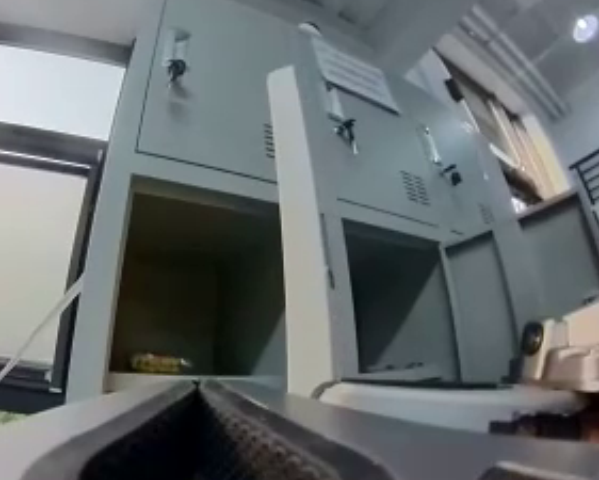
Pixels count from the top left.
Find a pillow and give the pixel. not found
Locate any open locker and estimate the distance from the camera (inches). <195, 312>, 27.6 in
